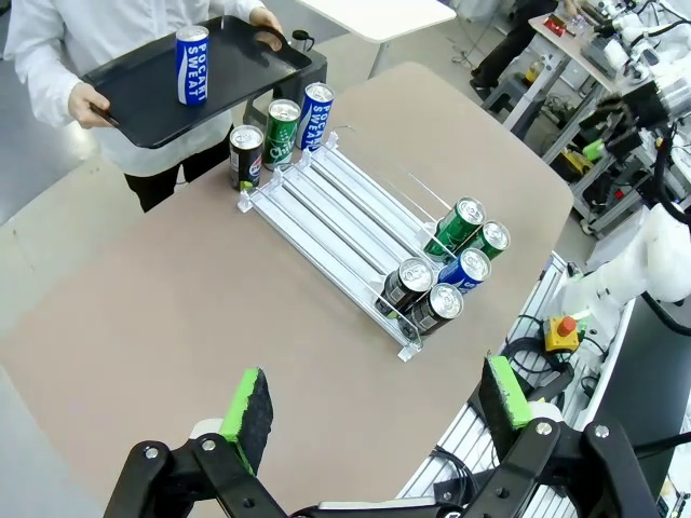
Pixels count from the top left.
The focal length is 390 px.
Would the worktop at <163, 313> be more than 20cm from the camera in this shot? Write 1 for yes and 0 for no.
1

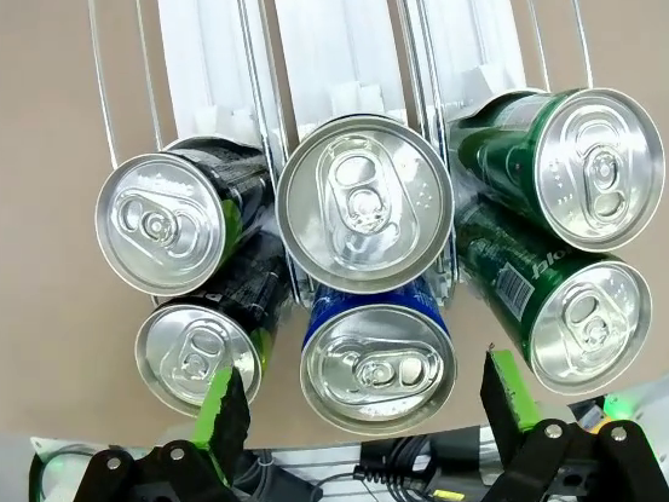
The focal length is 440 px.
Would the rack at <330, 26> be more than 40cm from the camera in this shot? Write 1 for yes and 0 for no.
0

